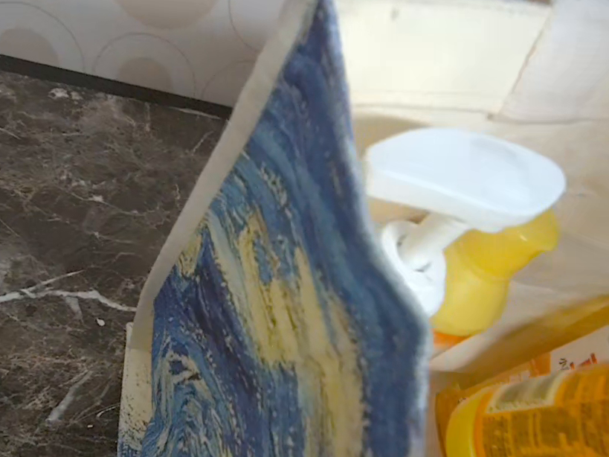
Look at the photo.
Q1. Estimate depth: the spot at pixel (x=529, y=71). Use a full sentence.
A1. Relative to the camera, the spot at pixel (x=529, y=71) sits at a depth of 166 mm.

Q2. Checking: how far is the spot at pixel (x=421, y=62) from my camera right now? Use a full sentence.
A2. In this image, the depth of the spot at pixel (x=421, y=62) is roughly 144 mm.

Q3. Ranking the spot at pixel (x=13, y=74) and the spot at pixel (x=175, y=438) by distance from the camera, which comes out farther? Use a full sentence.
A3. When the spot at pixel (x=13, y=74) and the spot at pixel (x=175, y=438) are compared by camera distance, the farther is the spot at pixel (x=13, y=74).

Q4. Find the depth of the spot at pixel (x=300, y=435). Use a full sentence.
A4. From the look of it, the spot at pixel (x=300, y=435) is 116 mm from the camera.

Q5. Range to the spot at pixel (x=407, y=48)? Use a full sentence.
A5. Measured from the camera, the spot at pixel (x=407, y=48) is 137 mm away.

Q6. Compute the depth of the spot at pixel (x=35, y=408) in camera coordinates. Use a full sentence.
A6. The camera sees the spot at pixel (x=35, y=408) at a depth of 303 mm.

